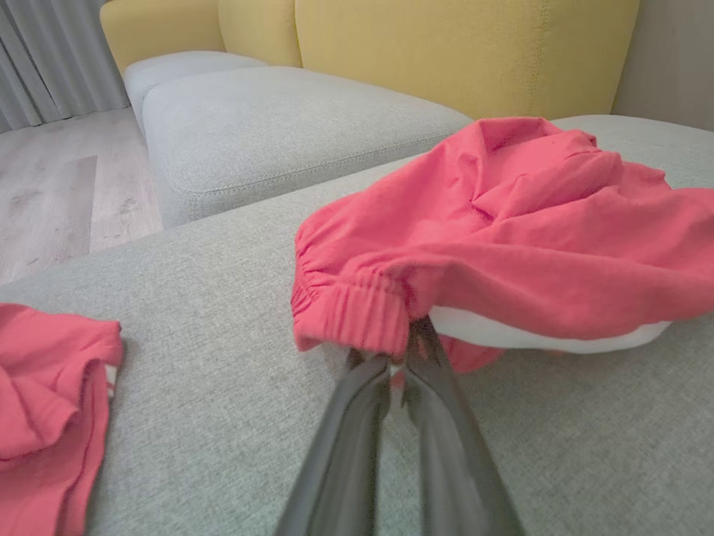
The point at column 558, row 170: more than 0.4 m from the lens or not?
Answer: no
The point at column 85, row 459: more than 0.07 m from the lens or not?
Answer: yes
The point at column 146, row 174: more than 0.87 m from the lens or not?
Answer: yes
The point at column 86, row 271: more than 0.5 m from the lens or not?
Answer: no
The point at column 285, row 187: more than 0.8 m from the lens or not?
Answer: no
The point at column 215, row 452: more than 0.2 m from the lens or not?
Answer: no
